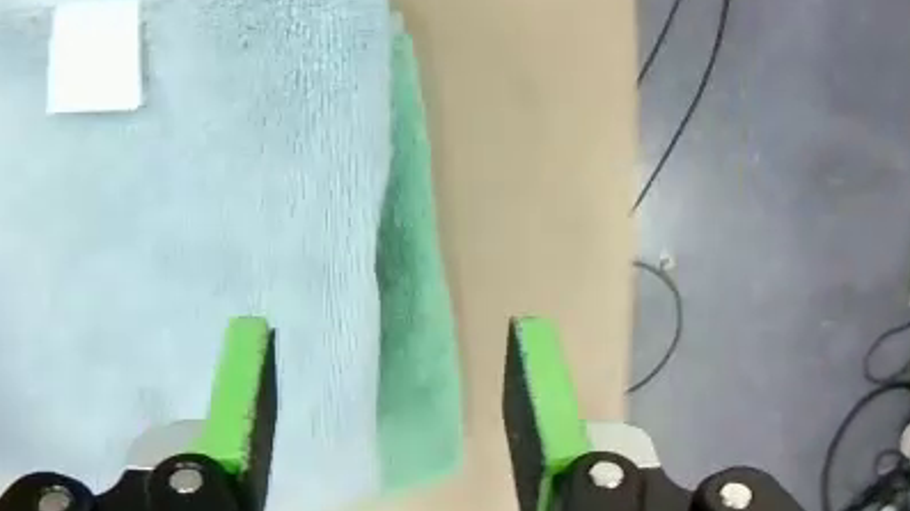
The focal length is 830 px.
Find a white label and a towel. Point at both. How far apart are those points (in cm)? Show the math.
White label: pixel (95, 58), depth ≈ 24.5 cm
Towel: pixel (69, 260), depth ≈ 25.5 cm
Offset in the image plane ≈ 6.5 cm
Depth offset = 25.5 − 24.5 = 1.0 cm
Straight-line distance = √(offset in the image plane² + depth offset²) = √(6.5² + 1.0²) = 6.6 cm
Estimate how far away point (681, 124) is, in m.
1.21
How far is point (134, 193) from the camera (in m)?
0.25
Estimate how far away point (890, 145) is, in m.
1.22
